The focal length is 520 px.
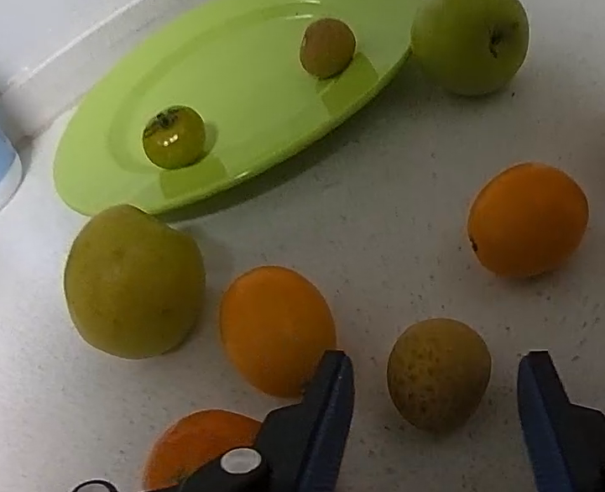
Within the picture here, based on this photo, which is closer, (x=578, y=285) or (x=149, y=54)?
(x=578, y=285)

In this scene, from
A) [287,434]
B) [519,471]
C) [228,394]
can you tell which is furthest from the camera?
[228,394]

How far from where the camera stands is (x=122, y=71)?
32.2cm

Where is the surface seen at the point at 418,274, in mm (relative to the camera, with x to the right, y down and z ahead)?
(36, 9, 159)

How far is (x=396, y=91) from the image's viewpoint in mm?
226

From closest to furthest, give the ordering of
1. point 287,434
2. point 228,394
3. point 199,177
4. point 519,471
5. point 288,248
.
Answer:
point 287,434, point 519,471, point 228,394, point 288,248, point 199,177

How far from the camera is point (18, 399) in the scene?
195mm

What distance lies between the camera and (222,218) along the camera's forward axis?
0.696 feet

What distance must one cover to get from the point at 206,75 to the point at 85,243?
17.1 cm

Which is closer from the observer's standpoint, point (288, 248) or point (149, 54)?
point (288, 248)

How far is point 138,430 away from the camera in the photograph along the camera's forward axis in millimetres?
162

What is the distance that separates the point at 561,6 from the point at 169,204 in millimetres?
224

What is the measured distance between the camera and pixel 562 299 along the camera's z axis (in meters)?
0.13

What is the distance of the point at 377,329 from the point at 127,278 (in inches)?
3.03

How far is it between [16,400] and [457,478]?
184mm

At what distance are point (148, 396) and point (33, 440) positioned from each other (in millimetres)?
62

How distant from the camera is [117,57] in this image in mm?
369

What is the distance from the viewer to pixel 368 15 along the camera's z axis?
258mm

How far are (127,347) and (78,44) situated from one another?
0.29 meters

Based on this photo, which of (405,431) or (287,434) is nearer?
(287,434)

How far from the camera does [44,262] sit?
0.819ft

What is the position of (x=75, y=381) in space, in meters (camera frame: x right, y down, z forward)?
(-0.094, 0.053, 0.188)

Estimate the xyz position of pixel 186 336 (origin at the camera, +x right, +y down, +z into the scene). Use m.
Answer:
(-0.042, 0.032, 0.180)
